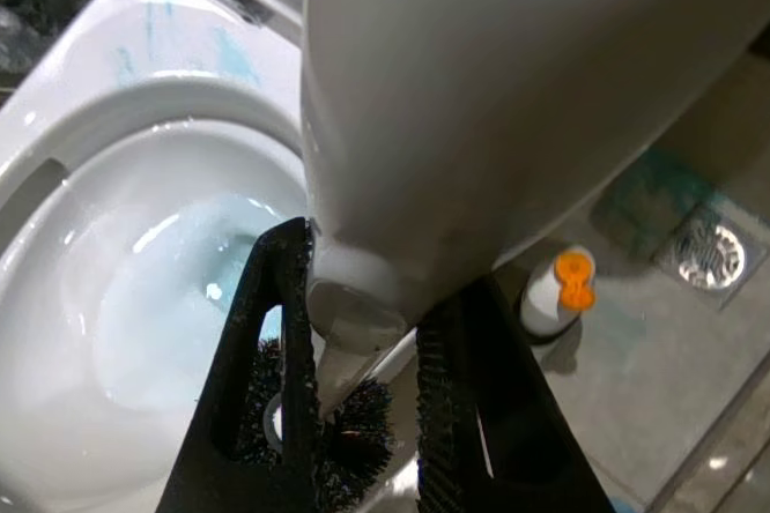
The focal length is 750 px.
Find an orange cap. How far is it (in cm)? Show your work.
Location: (570, 267)
Opposite edges: (572, 251), (577, 310)
Apparent size = sqrt((577 - 572)^2 + (310 - 251)^2) = 59 px
True size: about 5.3 cm
Distance = focal length * true size / apparent size = 750 * 5.3 / 59 = 67.4 cm
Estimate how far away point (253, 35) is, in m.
0.59
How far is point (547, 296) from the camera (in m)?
0.67
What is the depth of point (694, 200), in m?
0.91
